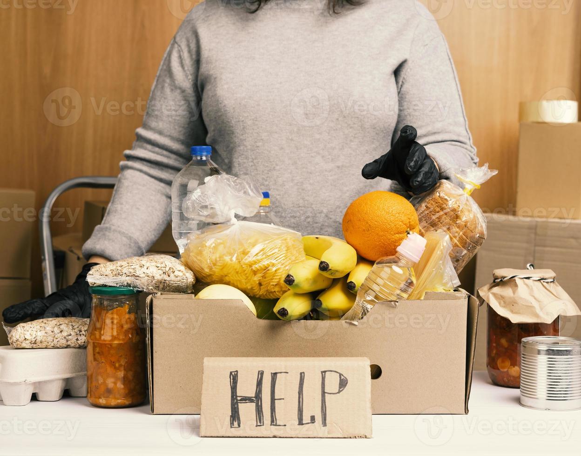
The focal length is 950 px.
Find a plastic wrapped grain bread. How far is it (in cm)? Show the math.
Pixel: (456, 213)
Endpoints: (456, 271), (458, 171)
Apparent size = sqrt((458 - 456)**2 + (271 - 171)**2) = 100 px
Actual size ~ 12.6 cm
Depth = focal length * actual size / apparent size = 950 * 12.6 / 100 = 119.7 cm
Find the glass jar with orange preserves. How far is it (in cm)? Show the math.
Pixel: (115, 349)
Endpoints: (113, 287), (117, 407)
Apparent size = sqrt((117 - 113)**2 + (407 - 287)**2) = 120 px
Actual size ~ 14.0 cm
Depth = focal length * actual size / apparent size = 950 * 14.0 / 120 = 110.8 cm
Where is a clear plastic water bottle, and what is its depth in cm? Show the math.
Pixel: (186, 187)
Endpoints: (179, 252), (203, 145)
Apparent size = sqrt((203 - 179)**2 + (252 - 145)**2) = 110 px
Actual size ~ 16.5 cm
Depth = focal length * actual size / apparent size = 950 * 16.5 / 110 = 142.5 cm
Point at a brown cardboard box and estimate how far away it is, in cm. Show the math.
Pixel: (381, 336)
Endpoints: (148, 343), (471, 352)
Apparent size = sqrt((471 - 148)**2 + (352 - 343)**2) = 323 px
Actual size ~ 37.4 cm
Depth = focal length * actual size / apparent size = 950 * 37.4 / 323 = 110.0 cm
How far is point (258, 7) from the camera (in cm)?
160.4
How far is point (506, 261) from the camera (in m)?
1.86
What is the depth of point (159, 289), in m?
1.12
